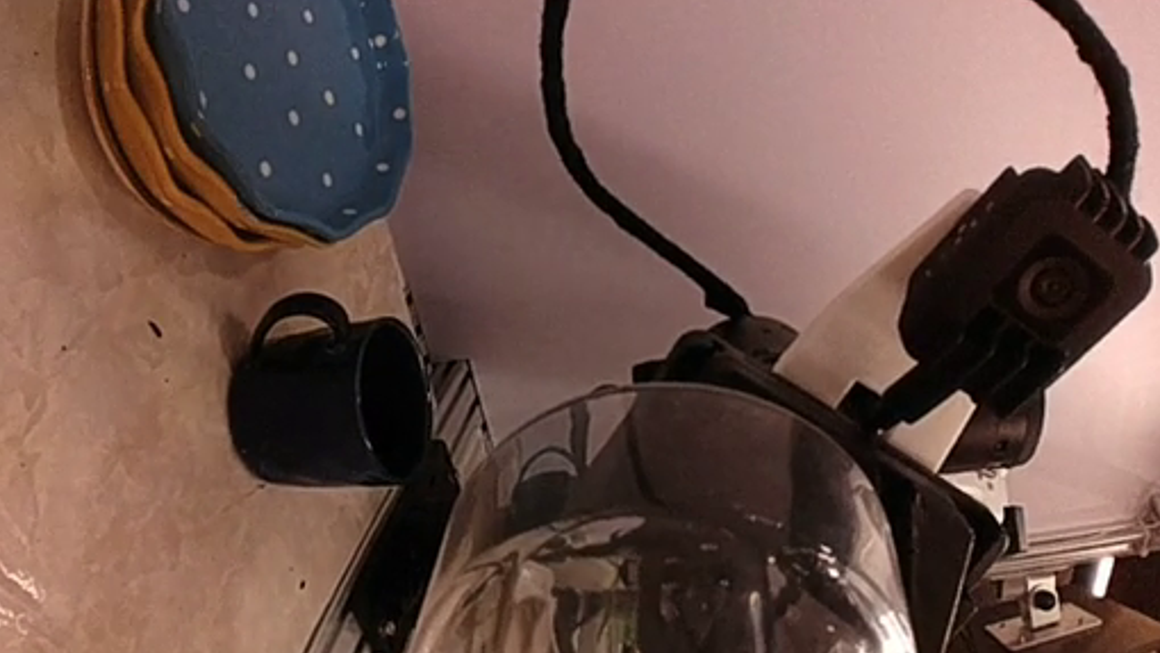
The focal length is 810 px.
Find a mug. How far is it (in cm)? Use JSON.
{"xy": [330, 406], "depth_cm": 37.3}
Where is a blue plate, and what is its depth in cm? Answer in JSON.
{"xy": [276, 28], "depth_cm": 33.6}
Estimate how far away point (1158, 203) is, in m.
0.616
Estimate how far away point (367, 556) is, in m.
0.522
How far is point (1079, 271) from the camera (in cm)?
13.8
